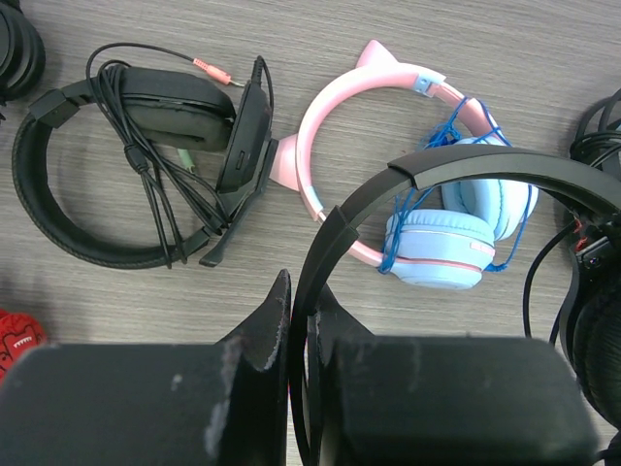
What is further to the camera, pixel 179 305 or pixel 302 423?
pixel 179 305

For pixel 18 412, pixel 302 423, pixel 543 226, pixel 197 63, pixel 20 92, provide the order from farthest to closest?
pixel 543 226 → pixel 197 63 → pixel 20 92 → pixel 302 423 → pixel 18 412

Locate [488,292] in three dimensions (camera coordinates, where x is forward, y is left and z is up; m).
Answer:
(0.363, -0.169, -0.055)

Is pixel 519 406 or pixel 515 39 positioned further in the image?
pixel 515 39

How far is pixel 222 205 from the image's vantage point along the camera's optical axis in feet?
0.946

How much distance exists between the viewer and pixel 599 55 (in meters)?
0.409

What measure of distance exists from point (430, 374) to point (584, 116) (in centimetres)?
46.7

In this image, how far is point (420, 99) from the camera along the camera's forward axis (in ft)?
1.207

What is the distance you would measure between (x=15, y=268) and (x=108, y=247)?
0.085 m

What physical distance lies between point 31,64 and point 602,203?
352 mm

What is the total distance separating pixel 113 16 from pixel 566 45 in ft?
1.486

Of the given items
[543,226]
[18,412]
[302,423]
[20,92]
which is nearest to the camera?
[18,412]

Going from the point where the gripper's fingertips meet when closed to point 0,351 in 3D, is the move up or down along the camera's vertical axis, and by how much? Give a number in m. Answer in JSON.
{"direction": "down", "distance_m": 0.055}

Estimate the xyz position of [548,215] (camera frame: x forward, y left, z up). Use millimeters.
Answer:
(381, -239, 20)

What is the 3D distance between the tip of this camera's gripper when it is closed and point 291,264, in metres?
0.187

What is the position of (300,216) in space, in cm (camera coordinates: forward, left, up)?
(34.1, 1.0, 1.7)

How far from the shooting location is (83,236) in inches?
11.18

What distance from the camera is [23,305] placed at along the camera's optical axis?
0.299 meters

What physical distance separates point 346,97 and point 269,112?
0.088m

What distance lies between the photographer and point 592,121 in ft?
1.279

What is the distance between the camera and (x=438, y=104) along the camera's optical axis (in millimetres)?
370

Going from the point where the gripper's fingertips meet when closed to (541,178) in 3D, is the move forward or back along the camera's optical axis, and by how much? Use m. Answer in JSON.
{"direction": "back", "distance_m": 0.051}

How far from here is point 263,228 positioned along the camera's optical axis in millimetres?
334

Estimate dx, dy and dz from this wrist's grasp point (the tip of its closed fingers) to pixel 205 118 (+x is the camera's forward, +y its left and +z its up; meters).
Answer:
(0.121, 0.072, 0.101)

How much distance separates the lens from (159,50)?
1.089 ft

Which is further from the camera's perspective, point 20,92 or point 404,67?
point 404,67

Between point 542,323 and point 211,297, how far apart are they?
1.038ft
